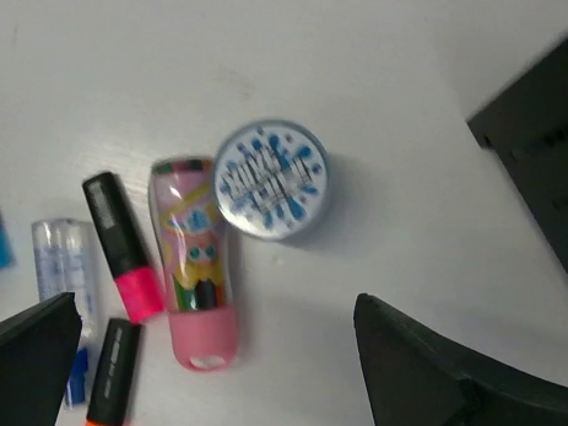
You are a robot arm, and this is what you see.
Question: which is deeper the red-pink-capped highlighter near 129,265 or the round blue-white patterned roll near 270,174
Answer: The red-pink-capped highlighter

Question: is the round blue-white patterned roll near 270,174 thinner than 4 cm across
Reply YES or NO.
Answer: NO

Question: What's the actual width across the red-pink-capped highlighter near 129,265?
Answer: 2.6 cm

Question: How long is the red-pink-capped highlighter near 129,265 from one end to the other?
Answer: 10.4 cm

